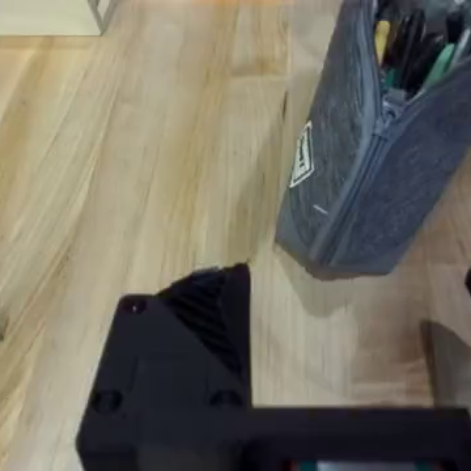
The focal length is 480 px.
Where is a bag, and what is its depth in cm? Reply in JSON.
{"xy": [381, 149], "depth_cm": 23.2}
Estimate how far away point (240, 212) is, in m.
0.32
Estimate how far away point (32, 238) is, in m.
0.32
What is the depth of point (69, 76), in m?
0.40
